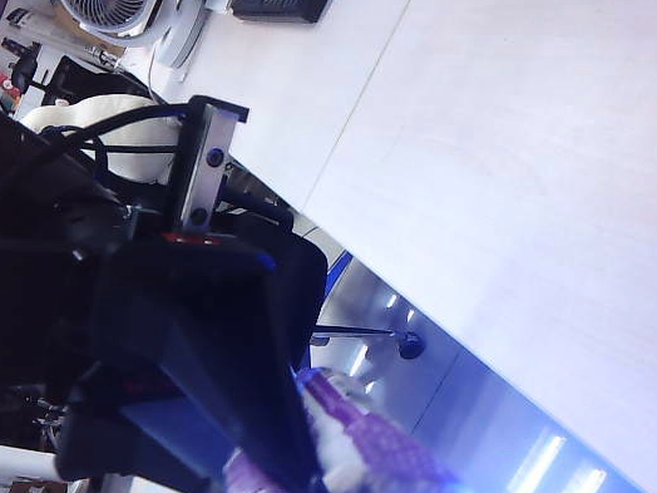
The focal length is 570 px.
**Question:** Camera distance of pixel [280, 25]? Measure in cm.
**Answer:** 84.5

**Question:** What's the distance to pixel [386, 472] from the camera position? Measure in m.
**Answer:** 0.115

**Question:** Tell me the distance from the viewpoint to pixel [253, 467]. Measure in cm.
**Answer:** 14.2

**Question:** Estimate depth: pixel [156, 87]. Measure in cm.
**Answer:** 158.4

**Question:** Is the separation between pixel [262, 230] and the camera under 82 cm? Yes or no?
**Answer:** no

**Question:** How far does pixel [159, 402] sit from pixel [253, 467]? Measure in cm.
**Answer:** 6.1

